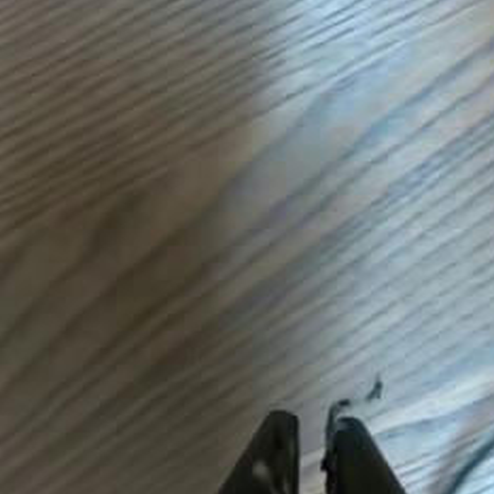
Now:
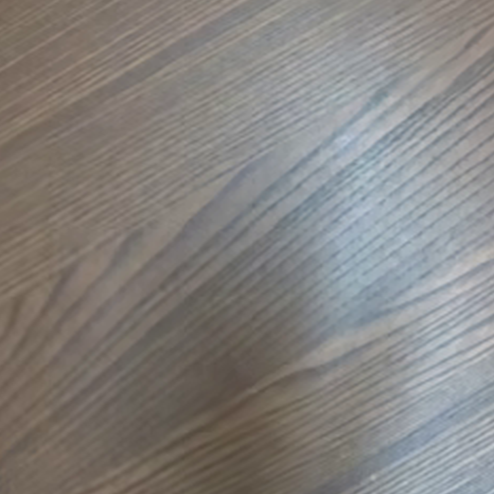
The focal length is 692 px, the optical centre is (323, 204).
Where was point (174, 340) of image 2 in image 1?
[201, 375]
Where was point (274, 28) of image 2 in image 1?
out of view
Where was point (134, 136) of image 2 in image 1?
[123, 12]
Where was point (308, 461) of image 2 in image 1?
out of view
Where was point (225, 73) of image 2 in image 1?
out of view
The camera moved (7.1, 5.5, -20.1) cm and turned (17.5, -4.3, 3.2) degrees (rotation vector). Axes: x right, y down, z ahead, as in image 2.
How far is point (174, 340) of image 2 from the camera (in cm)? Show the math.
Same point in image 1: (201, 375)
Lens distortion: small
With the camera's turn undone = (201, 375) rotated by (-17.5, 4.3, -3.2) degrees = (259, 629)
Parallax in y = 629 − 340 = 289 px
Pixels from centre = 629 − 204 = 425 px
Depth = (focal length × move down − pixels from centre × move ahead) ÷ parallax = (692 × 5.5 − 425 × (-20.1)) ÷ 289 = (3806 − (-8542.5)) ÷ 289 = 12348.5 ÷ 289 = 42.7 cm
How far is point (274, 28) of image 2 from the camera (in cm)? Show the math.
Same point in image 1: out of view, so can't triangulate
Estimated depth ≈ 44.7 cm
